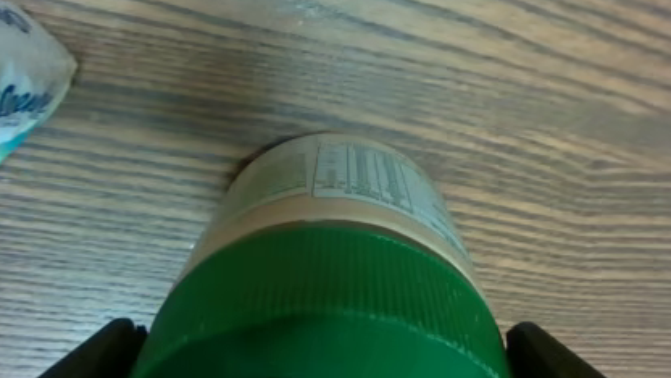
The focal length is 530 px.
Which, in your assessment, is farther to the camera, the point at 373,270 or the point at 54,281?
the point at 54,281

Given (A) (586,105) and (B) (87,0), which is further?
(A) (586,105)

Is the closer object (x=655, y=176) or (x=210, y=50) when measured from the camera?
(x=210, y=50)

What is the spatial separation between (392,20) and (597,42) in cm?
6.8

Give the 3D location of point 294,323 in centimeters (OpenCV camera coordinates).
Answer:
(-0.6, 1.8, 7.3)

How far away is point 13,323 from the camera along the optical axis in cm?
15.3

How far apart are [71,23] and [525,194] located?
0.144 metres

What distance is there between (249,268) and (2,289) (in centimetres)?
10.6

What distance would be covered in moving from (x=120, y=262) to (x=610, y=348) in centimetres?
17.4

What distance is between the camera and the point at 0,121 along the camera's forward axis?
4.24 inches

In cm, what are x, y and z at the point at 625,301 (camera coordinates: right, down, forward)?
(10.5, 4.1, 19.1)

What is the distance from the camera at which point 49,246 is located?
149 millimetres

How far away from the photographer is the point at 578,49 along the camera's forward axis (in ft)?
0.531

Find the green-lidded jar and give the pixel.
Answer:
(329, 199)

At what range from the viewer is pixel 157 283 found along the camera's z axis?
0.157 metres

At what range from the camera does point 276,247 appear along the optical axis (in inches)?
3.39

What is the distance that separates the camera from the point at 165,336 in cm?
7.8

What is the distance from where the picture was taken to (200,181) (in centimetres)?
15.2
